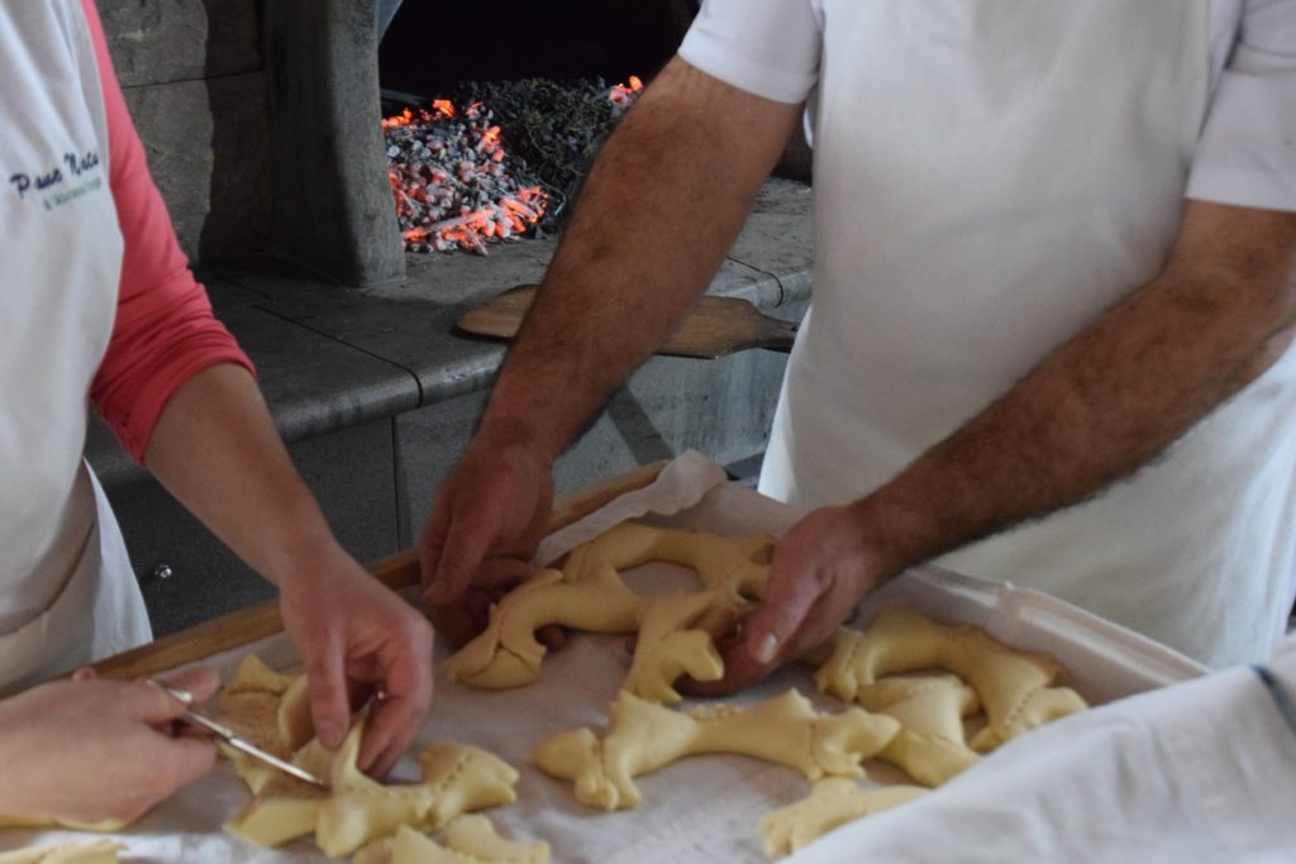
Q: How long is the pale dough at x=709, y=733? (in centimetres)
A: 19.5 centimetres
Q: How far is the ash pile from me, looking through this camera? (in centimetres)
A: 231.7 centimetres
